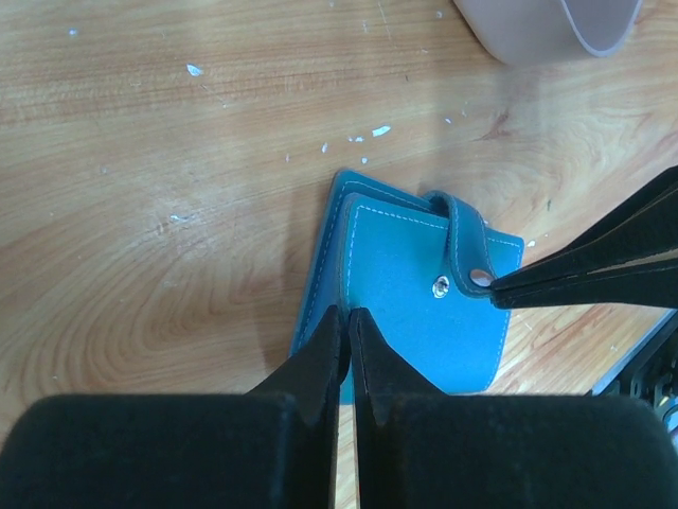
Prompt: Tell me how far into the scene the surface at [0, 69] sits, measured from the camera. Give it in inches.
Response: Estimated at 4in.

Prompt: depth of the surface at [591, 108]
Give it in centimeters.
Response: Roughly 27cm from the viewpoint.

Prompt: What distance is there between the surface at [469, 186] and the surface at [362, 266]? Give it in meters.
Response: It comes to 0.09m.

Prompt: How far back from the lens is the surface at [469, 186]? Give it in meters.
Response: I'd estimate 0.21m.

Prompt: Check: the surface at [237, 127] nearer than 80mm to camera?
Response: no

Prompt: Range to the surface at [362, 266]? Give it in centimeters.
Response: I'd estimate 15cm.

